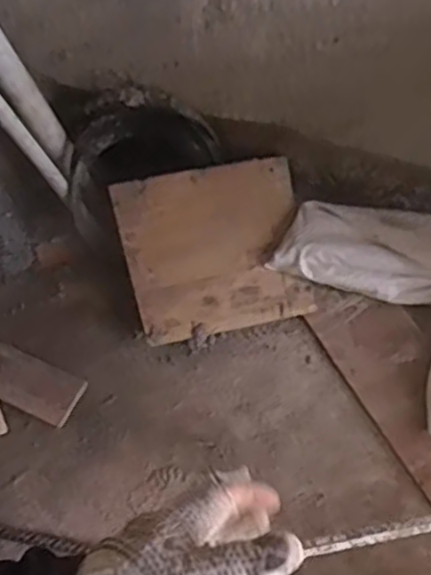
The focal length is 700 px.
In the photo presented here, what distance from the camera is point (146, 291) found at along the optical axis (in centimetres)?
146.5

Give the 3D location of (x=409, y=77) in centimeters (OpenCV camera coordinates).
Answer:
(33.2, -34.7, 128.5)

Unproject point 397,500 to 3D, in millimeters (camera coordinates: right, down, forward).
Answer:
(363, 424, 1339)

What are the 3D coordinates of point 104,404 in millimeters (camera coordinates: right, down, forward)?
(-230, 245, 1433)

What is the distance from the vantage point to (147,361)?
146.2cm

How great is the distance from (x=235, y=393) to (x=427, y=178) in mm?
583

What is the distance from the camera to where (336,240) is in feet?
4.94

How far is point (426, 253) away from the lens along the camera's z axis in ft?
4.87

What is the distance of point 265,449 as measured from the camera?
140.9 centimetres

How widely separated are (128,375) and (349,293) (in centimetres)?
50.5

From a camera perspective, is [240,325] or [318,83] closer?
[318,83]

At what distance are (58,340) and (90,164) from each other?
0.36 metres

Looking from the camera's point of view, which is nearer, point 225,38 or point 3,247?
point 225,38

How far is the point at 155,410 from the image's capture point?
1438 mm

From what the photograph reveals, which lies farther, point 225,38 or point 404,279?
point 404,279

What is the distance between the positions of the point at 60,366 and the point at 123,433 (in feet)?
0.62

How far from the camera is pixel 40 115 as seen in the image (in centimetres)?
145.1

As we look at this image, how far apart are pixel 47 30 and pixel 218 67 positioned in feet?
1.04

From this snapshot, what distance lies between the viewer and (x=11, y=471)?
1.36 metres

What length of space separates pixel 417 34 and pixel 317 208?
409 millimetres

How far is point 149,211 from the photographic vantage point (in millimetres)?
1479
